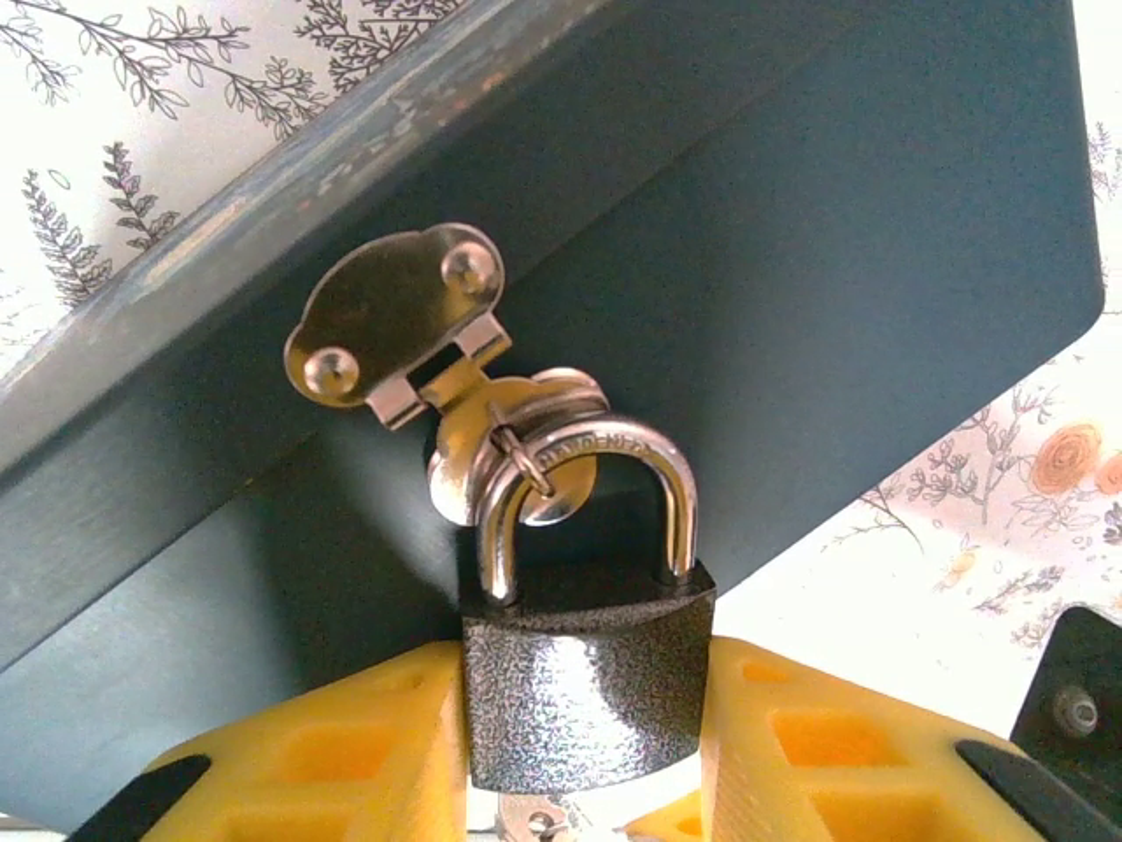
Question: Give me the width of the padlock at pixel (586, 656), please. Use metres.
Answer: 0.031

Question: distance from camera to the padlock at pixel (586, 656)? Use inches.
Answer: 3.2

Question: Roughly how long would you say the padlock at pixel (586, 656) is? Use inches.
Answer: 1.8

